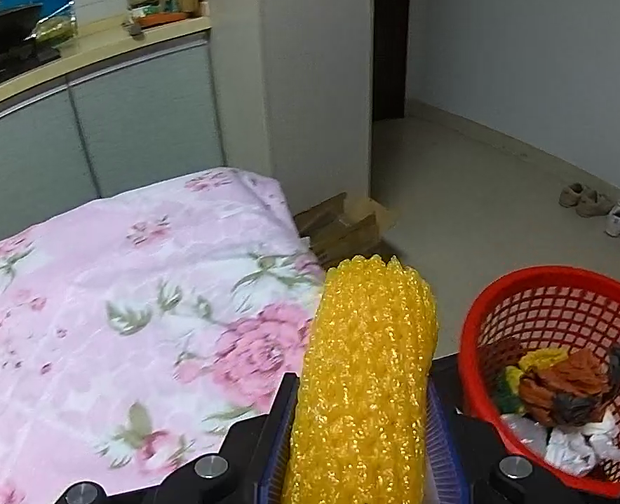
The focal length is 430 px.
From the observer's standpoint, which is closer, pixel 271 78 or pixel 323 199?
pixel 271 78

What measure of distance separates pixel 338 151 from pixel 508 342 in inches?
33.72

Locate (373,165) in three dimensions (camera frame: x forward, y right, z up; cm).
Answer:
(189.1, 27.7, 39.0)

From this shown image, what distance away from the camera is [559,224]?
1477mm

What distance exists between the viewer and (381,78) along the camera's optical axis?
7.236ft

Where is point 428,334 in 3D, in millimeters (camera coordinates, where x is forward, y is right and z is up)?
(112, 32, -22)

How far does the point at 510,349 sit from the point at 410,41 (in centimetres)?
223.0

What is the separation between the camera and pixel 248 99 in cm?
98.4

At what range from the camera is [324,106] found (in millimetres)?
1022

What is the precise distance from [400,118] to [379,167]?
2.166 feet

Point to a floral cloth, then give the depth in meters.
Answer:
(44, 349), 0.265 meters

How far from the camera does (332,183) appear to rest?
1.168 metres

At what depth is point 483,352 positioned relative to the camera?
32.8 centimetres

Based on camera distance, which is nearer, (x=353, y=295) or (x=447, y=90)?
(x=353, y=295)

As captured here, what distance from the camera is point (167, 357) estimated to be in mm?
255

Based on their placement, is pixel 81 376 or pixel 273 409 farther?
pixel 81 376

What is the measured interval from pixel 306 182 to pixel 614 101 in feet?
4.484

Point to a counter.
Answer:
(6, 90)

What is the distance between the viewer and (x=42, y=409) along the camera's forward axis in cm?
22.7
